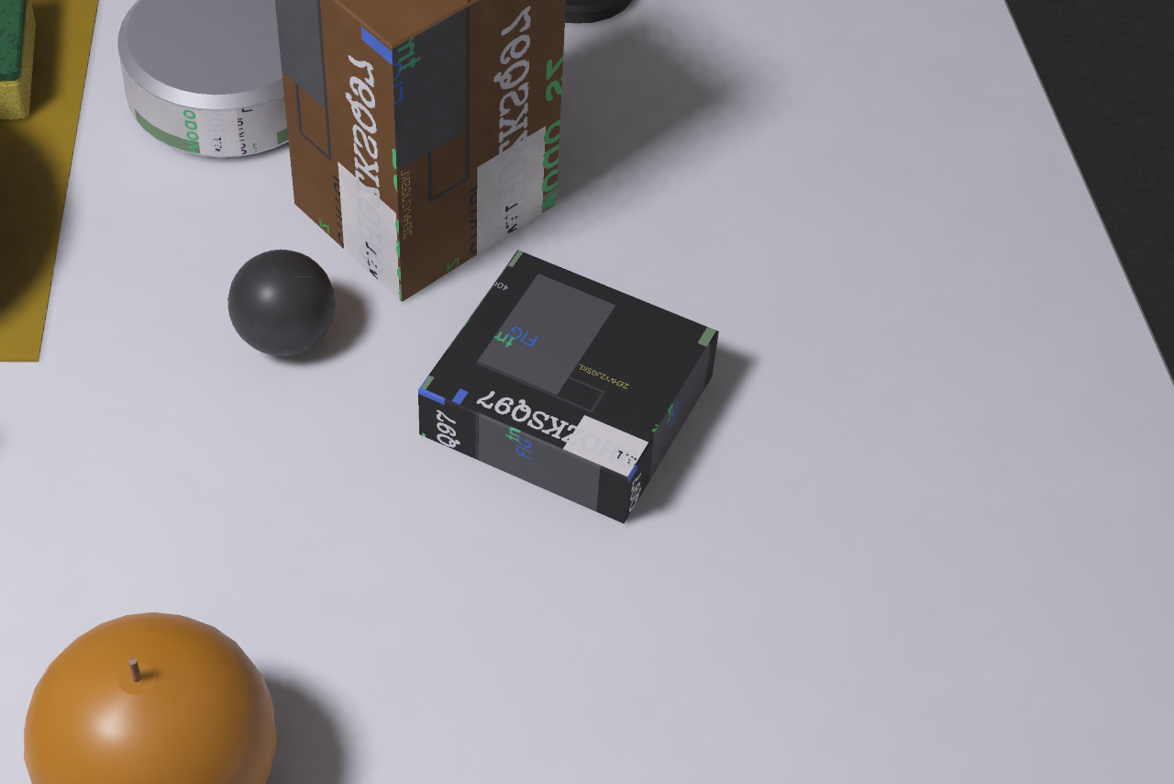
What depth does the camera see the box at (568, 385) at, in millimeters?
The box at (568, 385) lies at roughly 739 millimeters from the camera.
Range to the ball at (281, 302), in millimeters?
The ball at (281, 302) appears at a camera distance of 748 millimeters.
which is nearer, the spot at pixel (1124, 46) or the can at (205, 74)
Between the spot at pixel (1124, 46) and the can at (205, 74), the one that comes first in depth is the can at (205, 74).
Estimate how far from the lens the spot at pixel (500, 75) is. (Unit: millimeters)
The camera's distance to the spot at pixel (500, 75) comes out to 747 millimeters.
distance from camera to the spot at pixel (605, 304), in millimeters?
The range from the camera to the spot at pixel (605, 304) is 764 millimeters.
